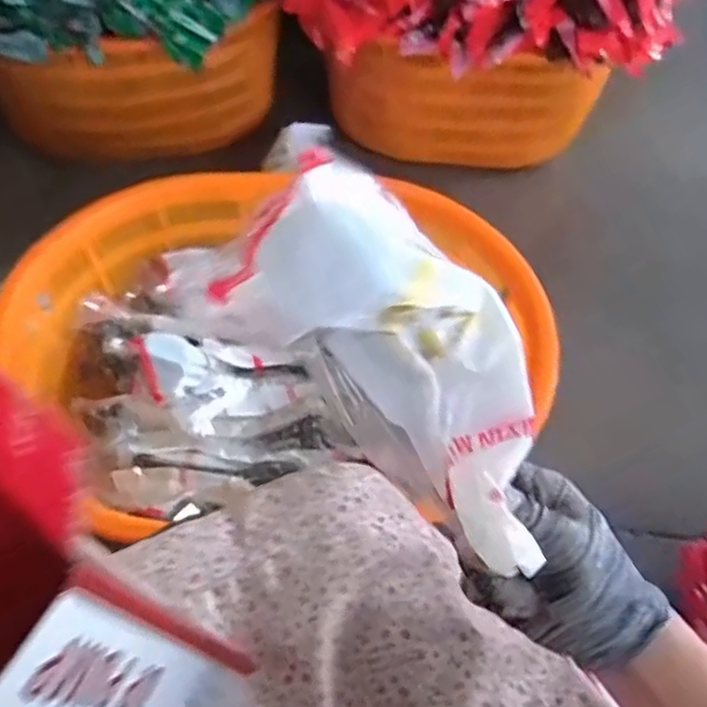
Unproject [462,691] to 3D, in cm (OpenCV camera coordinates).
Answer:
(6.8, 20.8, 43.9)

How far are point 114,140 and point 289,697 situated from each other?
3.615ft

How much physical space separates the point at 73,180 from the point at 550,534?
1275mm

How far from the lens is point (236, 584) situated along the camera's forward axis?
0.46m

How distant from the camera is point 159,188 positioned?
887 mm

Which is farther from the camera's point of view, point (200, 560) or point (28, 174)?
point (28, 174)

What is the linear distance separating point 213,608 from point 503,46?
900 mm

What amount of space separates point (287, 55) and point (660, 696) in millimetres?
1231

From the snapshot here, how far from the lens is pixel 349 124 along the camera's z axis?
1256mm

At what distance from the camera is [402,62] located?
1.12 metres

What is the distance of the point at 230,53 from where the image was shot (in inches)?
44.92

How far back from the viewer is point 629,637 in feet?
1.17

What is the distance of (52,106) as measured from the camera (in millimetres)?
1233

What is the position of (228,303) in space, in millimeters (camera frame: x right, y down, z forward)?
(-60, -25, 345)

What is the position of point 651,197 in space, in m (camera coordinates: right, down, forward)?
(0.777, -0.408, 1.801)

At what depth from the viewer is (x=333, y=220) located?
12.82 inches

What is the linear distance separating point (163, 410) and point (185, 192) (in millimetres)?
278

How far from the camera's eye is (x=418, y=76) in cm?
112.5

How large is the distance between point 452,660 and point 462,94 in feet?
3.05

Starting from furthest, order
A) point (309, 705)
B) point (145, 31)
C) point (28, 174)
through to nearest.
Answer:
point (28, 174) → point (145, 31) → point (309, 705)

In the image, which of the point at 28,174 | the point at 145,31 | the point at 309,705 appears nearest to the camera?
the point at 309,705

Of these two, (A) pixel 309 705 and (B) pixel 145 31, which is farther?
(B) pixel 145 31

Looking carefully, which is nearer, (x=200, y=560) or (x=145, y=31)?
(x=200, y=560)
